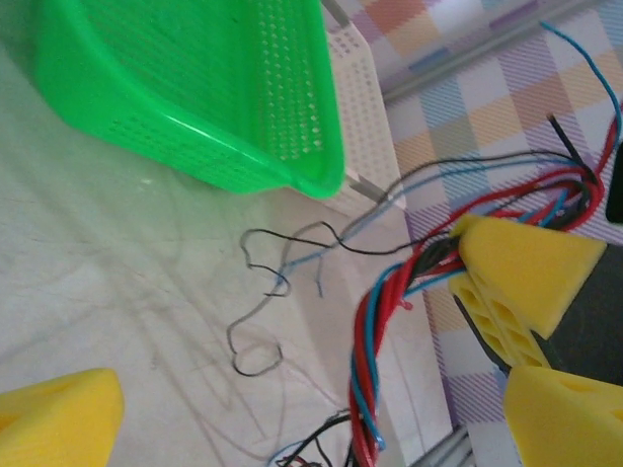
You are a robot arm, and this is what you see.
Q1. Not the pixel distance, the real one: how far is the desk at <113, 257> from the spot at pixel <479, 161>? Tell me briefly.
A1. They're about 75.8cm apart.

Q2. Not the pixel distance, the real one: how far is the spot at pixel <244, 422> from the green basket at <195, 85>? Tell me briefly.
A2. They're about 30.2cm apart.

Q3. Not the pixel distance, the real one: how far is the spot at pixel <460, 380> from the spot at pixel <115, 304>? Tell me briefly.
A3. They're about 71.0cm apart.

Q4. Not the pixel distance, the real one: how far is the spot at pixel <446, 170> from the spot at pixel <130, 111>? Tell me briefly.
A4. They're about 75.0cm apart.

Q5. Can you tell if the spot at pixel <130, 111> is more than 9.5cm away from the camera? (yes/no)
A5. yes

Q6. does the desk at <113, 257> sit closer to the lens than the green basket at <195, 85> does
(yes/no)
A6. yes

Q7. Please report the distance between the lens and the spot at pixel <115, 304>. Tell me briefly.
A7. Roughly 25.4cm.

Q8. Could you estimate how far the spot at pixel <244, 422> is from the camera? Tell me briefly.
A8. I'd estimate 31.3cm.

